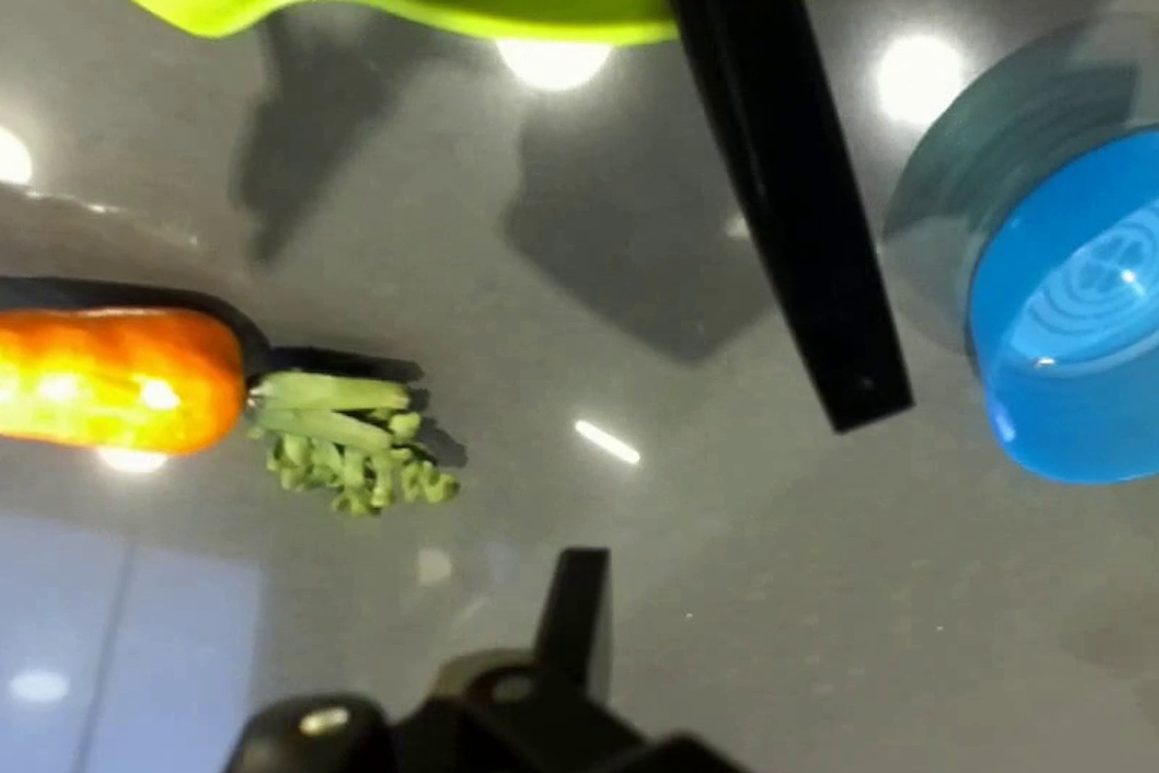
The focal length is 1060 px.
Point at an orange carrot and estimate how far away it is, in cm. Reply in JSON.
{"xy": [118, 377], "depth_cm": 27.2}
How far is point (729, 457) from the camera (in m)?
0.393
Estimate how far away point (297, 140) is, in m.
0.277
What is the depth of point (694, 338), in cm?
35.1
